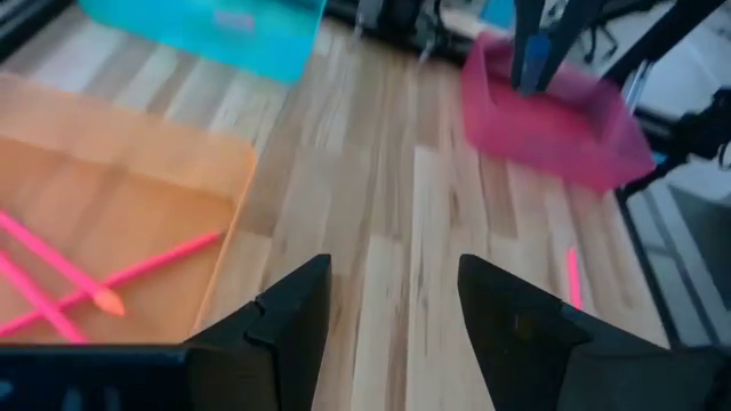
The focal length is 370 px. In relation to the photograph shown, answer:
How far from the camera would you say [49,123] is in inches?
11.67

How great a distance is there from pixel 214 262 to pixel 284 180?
10.8 centimetres

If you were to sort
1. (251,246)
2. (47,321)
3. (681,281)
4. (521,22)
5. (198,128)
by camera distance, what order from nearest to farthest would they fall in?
(521,22) → (47,321) → (251,246) → (198,128) → (681,281)

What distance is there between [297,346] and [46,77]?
435 mm

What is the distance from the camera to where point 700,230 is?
217.1 centimetres

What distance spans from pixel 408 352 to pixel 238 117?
0.968ft

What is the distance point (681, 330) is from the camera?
1.444 ft

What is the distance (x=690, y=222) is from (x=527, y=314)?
284.1 cm

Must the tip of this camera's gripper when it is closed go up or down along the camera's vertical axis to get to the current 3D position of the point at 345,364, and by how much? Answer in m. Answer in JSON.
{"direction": "down", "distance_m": 0.105}

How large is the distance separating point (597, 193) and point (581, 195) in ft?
0.114

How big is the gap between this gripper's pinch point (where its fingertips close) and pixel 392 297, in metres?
0.239

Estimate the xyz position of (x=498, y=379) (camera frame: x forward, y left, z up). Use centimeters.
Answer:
(8.2, -2.9, -3.8)

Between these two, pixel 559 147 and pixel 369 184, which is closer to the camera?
pixel 369 184

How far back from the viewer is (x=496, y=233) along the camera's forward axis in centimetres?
42.5

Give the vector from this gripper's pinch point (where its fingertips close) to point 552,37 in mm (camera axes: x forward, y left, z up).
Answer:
(62, -76, 100)

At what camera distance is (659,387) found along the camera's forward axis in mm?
43

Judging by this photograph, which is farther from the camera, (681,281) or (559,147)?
(681,281)

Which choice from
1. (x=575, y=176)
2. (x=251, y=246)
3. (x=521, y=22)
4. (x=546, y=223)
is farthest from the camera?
(x=575, y=176)

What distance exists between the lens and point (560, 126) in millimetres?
591

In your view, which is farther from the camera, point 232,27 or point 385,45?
point 385,45

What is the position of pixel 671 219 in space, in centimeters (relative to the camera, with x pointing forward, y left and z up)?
(213.0, -176.4, -6.2)

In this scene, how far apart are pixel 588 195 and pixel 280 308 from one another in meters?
0.563

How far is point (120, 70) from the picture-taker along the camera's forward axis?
1.256ft

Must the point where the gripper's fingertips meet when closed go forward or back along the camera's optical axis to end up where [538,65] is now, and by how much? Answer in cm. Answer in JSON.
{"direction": "forward", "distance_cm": 6.6}

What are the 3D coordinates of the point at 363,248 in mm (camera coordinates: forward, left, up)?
(359, 4, -38)

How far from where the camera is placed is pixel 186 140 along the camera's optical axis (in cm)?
29.4

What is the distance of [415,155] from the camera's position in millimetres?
455
